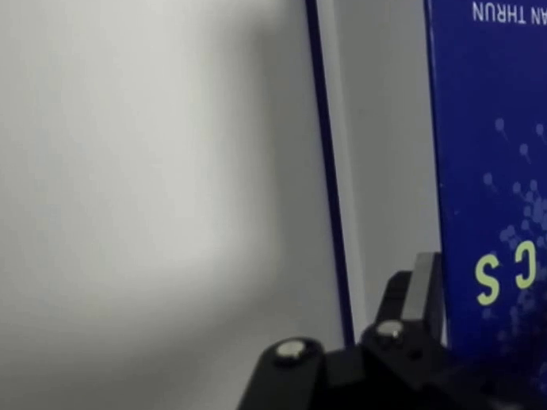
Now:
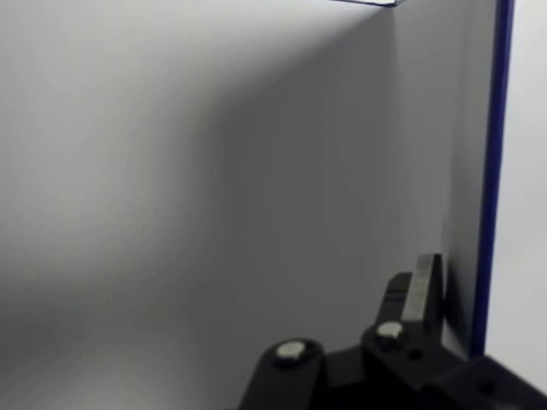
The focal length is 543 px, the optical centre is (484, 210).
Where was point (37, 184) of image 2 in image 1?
[410, 194]
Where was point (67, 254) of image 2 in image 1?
hidden
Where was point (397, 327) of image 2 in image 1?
on the gripper
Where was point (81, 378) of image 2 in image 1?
hidden
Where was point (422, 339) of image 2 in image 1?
on the gripper
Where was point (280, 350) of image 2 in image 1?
on the gripper
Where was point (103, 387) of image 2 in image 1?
out of view
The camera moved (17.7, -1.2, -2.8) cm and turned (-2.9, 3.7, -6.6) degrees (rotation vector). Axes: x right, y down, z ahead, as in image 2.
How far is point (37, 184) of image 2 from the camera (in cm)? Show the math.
In image 1: (410, 194)
Lens distortion: small
Without the rotation = (410, 194) rotated by (2.9, -3.7, 6.6) degrees = (378, 156)
Disparity in x = 378 - 37 = 341 px
Pixels from centre = 378 - 484 = -106 px
Depth = (focal length * move right - pixels from centre * move ahead) / disparity = (543 * 17.7 - (-106) * (-2.8)) / 341 = (9611.1 - 296.8) / 341 = 9314.3 / 341 = 27.3 cm
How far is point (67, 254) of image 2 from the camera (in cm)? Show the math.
In image 1: hidden, so can't triangulate
Estimated depth ≈ 28.6 cm
